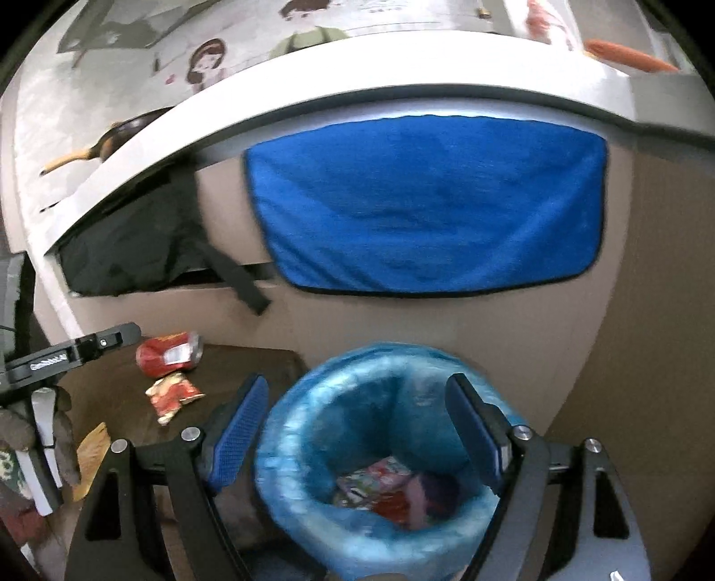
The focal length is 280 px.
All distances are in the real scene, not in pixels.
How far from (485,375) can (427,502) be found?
0.180 m

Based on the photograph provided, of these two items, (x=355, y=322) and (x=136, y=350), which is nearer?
(x=355, y=322)

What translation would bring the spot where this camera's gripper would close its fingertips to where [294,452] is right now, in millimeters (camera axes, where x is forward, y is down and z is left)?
(95, 101, 57)

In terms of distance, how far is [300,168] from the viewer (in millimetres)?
226

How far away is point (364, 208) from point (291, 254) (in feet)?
0.296

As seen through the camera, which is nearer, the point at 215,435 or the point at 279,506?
the point at 215,435

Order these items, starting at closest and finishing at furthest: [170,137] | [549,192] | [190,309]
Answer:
[549,192]
[170,137]
[190,309]

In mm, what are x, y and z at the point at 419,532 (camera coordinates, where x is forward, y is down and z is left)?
(150, 172, -49)

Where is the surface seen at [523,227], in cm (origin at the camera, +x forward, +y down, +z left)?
(20.9, -6.9, -15.3)

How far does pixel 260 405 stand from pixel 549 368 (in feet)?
1.202

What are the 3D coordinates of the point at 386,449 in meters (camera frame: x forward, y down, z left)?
(0.328, 0.194, -0.042)

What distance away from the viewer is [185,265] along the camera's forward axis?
0.322 metres

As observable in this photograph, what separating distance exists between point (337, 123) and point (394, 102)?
0.056m

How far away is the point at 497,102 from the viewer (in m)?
0.171

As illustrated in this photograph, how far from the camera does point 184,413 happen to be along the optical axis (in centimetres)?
27.9

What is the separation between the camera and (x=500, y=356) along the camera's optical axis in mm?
306

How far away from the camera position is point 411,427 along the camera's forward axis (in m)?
0.284

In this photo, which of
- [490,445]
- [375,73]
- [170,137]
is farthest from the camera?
[170,137]

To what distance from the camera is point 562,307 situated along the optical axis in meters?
0.253

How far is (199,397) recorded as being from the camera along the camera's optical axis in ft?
0.978

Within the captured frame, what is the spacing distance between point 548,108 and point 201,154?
368 mm

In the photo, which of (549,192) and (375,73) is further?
(549,192)

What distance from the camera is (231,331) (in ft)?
1.238

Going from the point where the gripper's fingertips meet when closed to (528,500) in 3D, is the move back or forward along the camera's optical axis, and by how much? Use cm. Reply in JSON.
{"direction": "back", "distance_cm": 8.7}

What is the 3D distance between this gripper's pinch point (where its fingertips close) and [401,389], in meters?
0.193

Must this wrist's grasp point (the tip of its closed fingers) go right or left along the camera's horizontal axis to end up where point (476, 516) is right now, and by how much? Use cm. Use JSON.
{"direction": "right", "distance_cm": 8.9}

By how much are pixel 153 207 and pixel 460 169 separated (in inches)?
14.67
